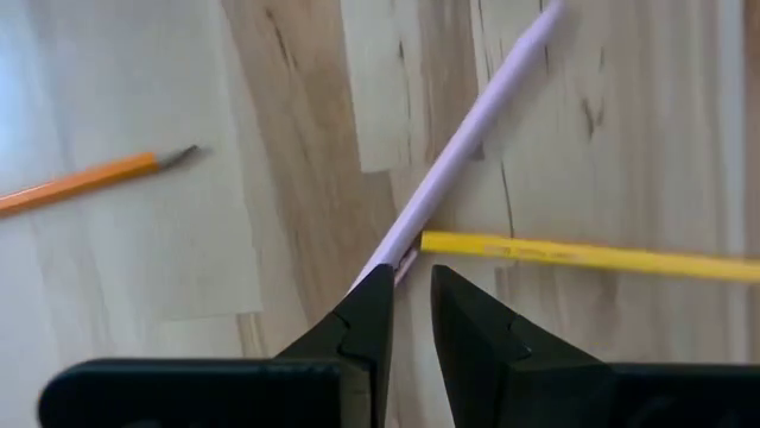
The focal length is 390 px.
In a frame centered on the orange pencil at pixel (133, 167) with image x pointing right, is the x coordinate of the yellow pencil at pixel (489, 245) positive or negative?
Answer:
positive
Asked to hand over the right-hand one of the two as seen in the picture, which would you give, the pale pink stick at pixel (423, 202) or the orange pencil at pixel (133, 167)?
Answer:
the pale pink stick
